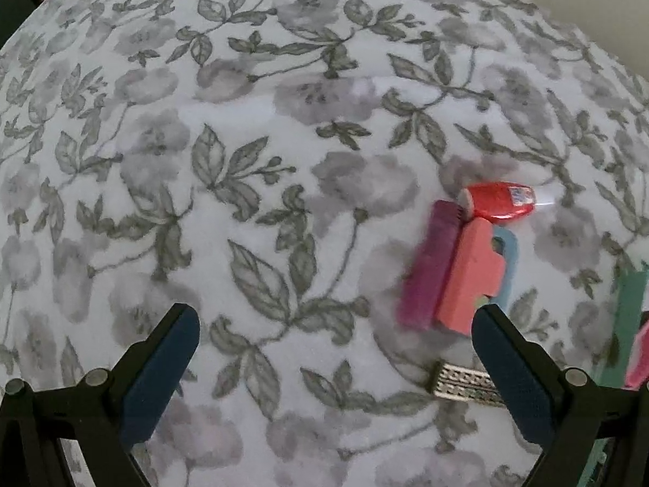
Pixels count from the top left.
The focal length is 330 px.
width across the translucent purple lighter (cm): 2
